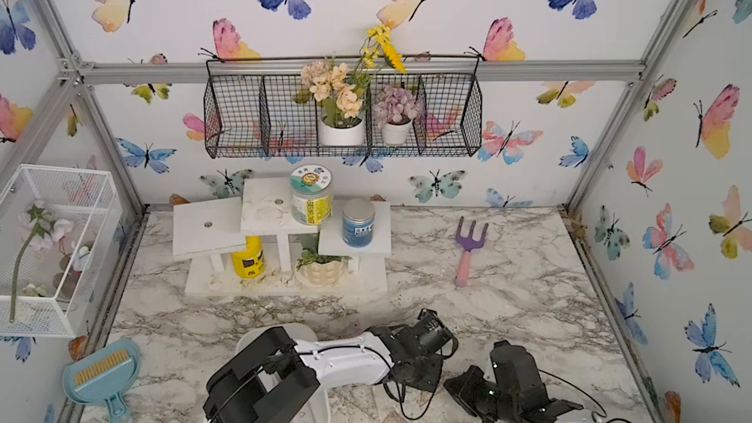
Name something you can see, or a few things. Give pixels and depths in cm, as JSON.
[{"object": "clear triangle ruler", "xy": [364, 396], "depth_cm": 90.8}, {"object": "purple garden fork", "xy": [469, 243], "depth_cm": 116.4}, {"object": "yellow bottle", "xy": [250, 263], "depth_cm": 101.4}, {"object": "blue can", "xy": [358, 213], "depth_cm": 89.8}, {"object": "white stepped display stand", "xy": [250, 241], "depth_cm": 97.9}]
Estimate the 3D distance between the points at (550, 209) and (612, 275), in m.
0.227
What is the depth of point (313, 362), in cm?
55.2
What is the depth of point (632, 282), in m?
1.046
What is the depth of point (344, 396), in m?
0.909
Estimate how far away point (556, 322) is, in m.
1.018
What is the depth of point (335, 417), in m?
0.887
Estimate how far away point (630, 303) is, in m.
1.047
